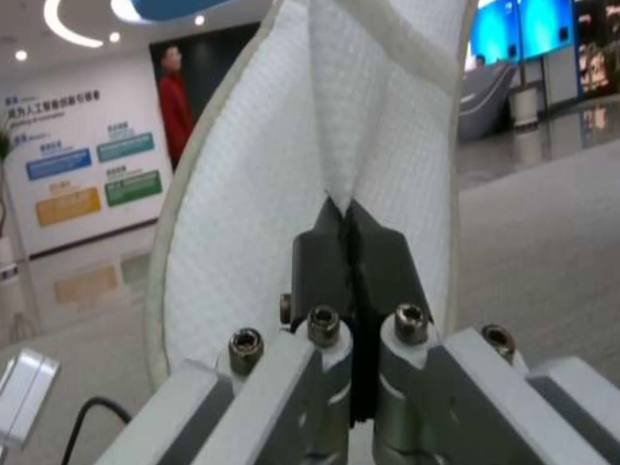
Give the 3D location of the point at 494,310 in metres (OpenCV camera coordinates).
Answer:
(0.650, 0.207, 1.358)

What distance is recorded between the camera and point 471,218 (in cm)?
238.0

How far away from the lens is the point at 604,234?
166.9cm

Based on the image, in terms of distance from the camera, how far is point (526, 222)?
2067 mm

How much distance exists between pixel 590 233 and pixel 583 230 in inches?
1.58

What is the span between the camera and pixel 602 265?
143.4 cm

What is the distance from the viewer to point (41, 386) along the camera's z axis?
215mm

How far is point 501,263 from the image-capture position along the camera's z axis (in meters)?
1.70

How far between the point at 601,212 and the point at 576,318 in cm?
101.3

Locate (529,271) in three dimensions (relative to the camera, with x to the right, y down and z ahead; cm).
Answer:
(88.5, 11.8, 154.8)

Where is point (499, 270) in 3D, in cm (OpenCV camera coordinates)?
(80.9, 12.2, 163.8)

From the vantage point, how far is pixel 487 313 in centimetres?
134.8

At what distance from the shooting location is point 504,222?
84.95 inches

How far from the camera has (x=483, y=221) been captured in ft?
7.51
